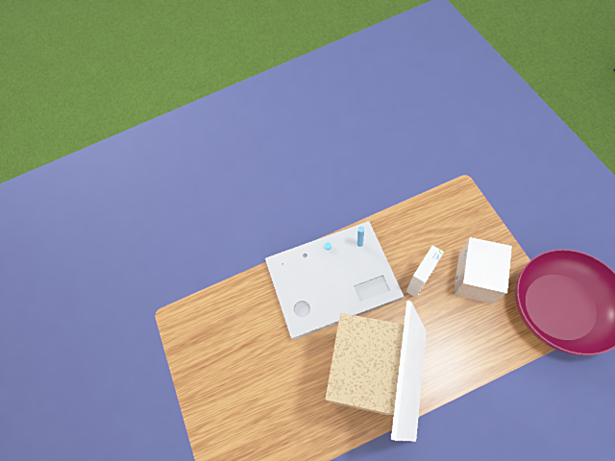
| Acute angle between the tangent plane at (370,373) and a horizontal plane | 0 degrees |
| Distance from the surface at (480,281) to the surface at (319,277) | 232mm |
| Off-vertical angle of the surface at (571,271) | 51 degrees |
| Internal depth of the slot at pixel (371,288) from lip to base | 5mm |
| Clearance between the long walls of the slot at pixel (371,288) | 26mm |
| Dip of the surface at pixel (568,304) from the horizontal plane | 0 degrees |
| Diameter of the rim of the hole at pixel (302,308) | 26mm |
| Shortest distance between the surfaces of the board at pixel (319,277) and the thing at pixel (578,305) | 155mm |
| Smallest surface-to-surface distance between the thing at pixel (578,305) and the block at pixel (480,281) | 19mm |
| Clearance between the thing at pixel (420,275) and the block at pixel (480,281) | 35mm |
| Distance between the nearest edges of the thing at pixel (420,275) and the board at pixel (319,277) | 10mm |
